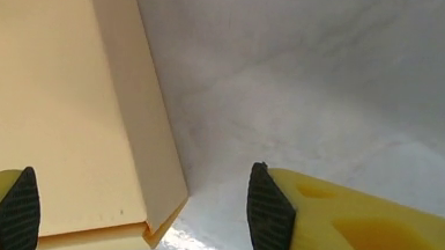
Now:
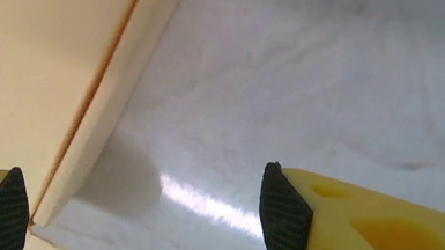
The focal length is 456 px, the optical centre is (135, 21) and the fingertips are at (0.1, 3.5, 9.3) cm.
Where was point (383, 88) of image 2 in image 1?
out of view
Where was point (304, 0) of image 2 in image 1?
out of view
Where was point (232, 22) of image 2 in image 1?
[283, 3]
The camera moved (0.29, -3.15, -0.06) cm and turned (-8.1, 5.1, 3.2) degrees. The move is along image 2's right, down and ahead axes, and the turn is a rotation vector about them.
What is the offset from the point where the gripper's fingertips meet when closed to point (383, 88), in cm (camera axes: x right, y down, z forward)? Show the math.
Same point in image 1: out of view, so can't triangulate
Depth by eye ~ 14.8 cm
Right of the camera = (x - centre x) * depth / focal length = (383 - 135) * 14.8 / 456 = 8.0 cm
Down from the camera = (y - centre y) * depth / focal length = (88 - 21) * 14.8 / 456 = 2.2 cm
Offset = (right, down, depth) - fingertips = (8.0, 2.2, 14.8) - (0.1, 3.5, 9.3) = (7.9, -1.3, 5.5) cm
Would closing now pinch that exact spot? no
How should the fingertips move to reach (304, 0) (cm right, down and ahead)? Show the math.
Same point in image 1: out of view, so can't triangulate
Depth by eye ~ 15.2 cm
Right of the camera = (x - centre x) * depth / focal length = (304 - 135) * 15.2 / 456 = 5.6 cm
Down from the camera = (y - centre y) * depth / focal length = (0 - 21) * 15.2 / 456 = -0.7 cm
Offset = (right, down, depth) - fingertips = (5.6, -0.7, 15.2) - (0.1, 3.5, 9.3) = (5.5, -4.2, 5.9) cm
Would closing now pinch that exact spot? no
